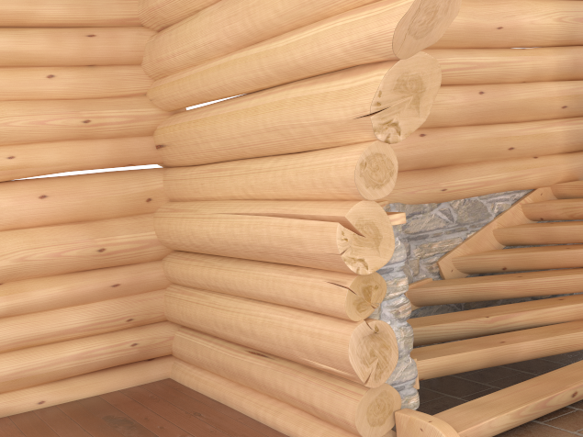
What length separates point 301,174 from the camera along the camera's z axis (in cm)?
543

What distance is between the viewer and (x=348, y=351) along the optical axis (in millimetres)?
4939

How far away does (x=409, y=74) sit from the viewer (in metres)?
4.66

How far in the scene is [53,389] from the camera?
284 inches

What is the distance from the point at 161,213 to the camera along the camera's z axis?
7.51 meters

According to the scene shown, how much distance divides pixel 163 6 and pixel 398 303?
339 cm

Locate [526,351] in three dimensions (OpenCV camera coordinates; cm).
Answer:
(170, 96, 587)

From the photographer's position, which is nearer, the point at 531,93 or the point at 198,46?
the point at 198,46

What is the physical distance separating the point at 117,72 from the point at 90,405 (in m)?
2.95

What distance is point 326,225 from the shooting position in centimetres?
502

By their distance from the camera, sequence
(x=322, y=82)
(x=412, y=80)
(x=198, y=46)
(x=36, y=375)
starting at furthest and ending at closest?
(x=36, y=375)
(x=198, y=46)
(x=322, y=82)
(x=412, y=80)

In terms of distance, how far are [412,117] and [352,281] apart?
107 centimetres

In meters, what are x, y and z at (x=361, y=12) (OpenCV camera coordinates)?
(0.39, -1.17, 4.57)

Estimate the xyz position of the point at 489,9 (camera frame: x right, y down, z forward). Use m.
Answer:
(1.76, -1.85, 7.12)

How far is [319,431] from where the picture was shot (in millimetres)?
5457

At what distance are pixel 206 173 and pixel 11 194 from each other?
66.8 inches

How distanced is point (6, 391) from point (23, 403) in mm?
176

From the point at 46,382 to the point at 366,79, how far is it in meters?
4.24

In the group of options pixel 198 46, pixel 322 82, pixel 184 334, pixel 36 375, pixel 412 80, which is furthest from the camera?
pixel 184 334

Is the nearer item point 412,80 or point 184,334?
point 412,80

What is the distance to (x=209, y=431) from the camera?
6.03 meters

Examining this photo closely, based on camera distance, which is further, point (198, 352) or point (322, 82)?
point (198, 352)

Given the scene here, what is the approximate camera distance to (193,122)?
6.76 metres
